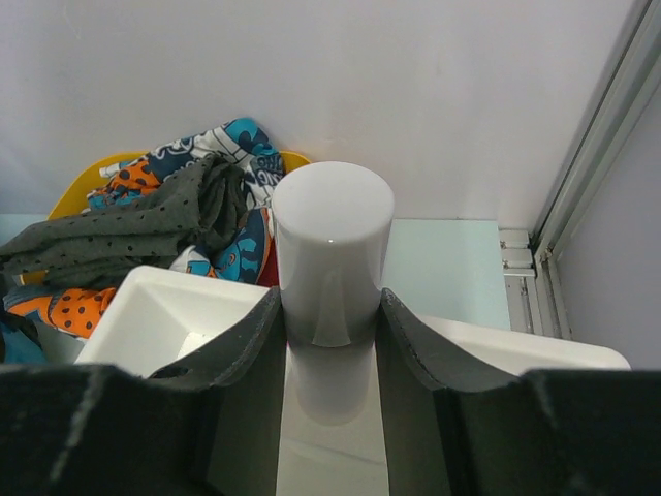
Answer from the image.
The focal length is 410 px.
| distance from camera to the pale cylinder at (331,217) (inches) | 3.8 |
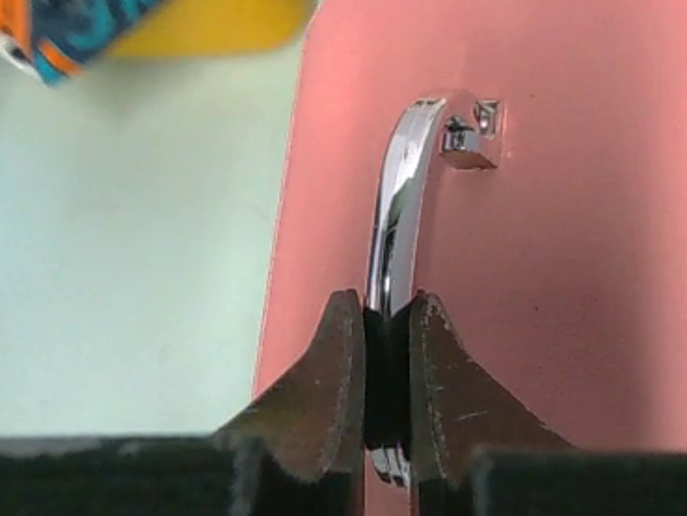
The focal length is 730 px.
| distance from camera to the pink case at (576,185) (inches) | 6.5 |
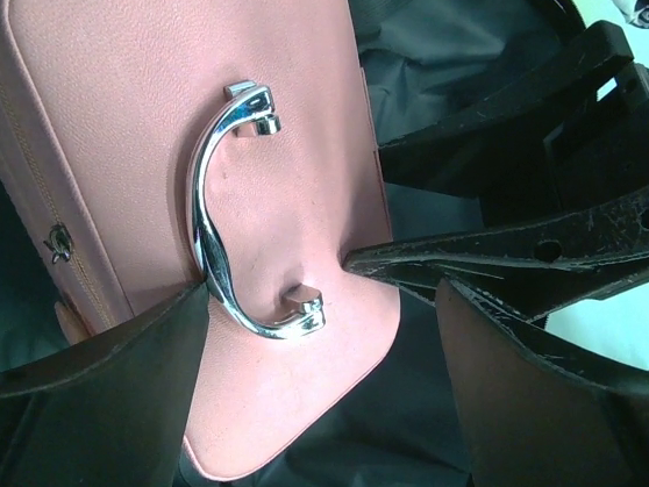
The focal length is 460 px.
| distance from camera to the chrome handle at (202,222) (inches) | 5.5 |
